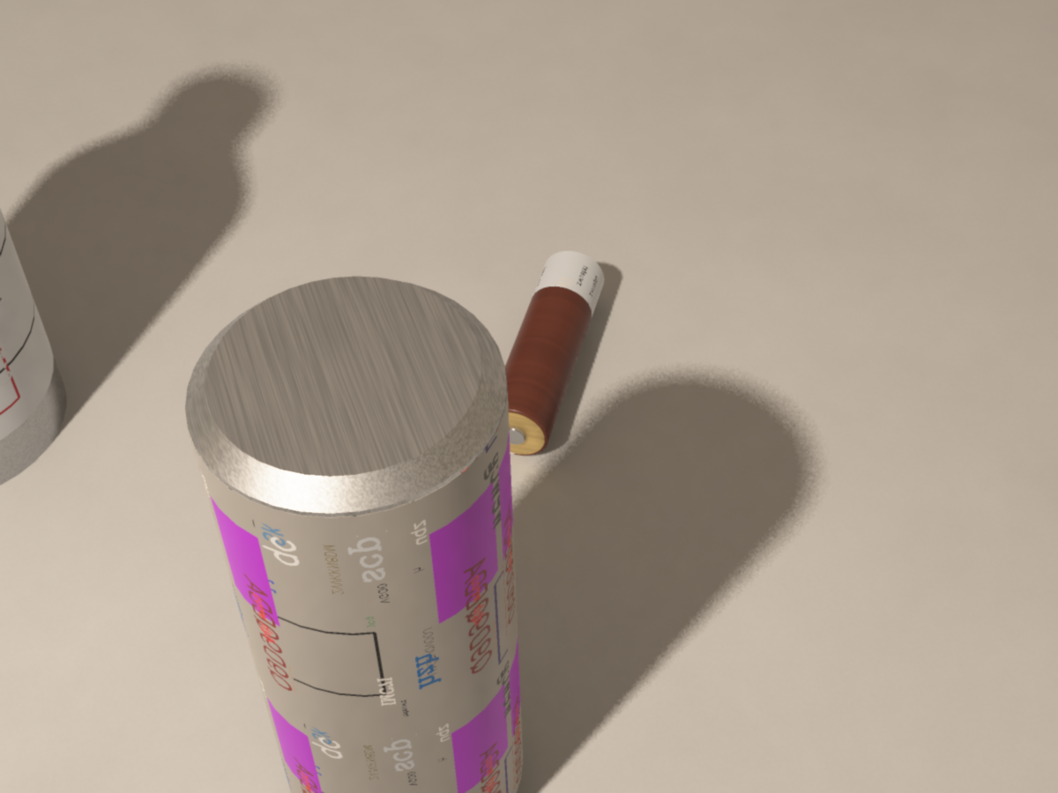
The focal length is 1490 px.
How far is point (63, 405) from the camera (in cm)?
41.7
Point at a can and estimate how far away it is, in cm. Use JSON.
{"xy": [368, 532], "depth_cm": 23.2}
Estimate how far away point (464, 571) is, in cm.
25.2
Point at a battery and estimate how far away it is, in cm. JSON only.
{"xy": [549, 347], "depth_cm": 40.8}
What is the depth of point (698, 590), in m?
0.37
